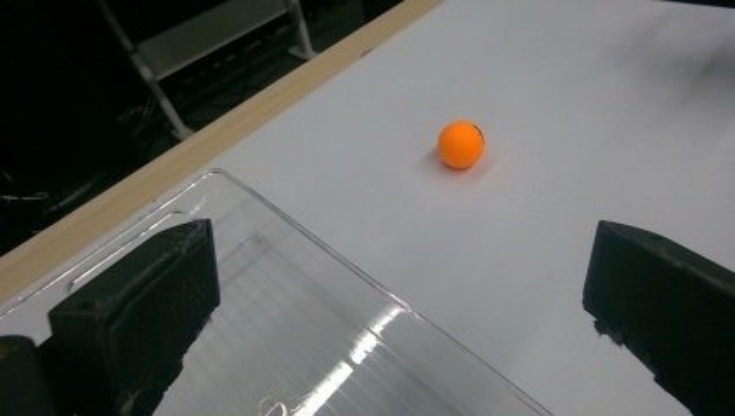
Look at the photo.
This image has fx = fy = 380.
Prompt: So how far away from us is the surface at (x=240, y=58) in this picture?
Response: 2.047 metres

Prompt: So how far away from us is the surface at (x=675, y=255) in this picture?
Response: 0.068 metres

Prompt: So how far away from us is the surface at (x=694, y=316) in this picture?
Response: 0.063 metres

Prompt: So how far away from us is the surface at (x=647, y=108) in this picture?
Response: 0.363 metres

